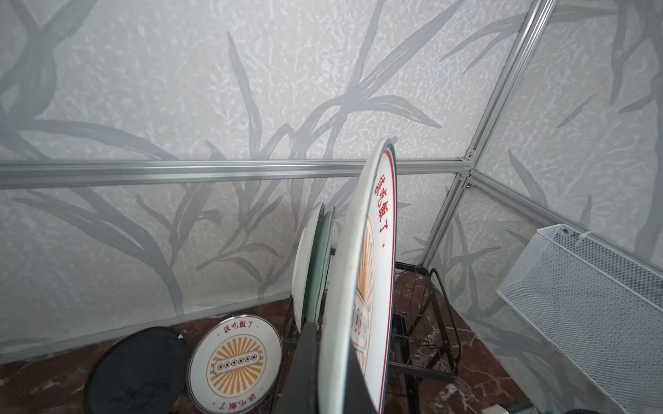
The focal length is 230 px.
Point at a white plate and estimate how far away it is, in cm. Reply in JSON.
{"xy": [236, 360], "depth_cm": 52.8}
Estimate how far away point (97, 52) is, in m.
0.327
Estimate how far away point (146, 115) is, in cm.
38.3
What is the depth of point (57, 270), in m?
0.453
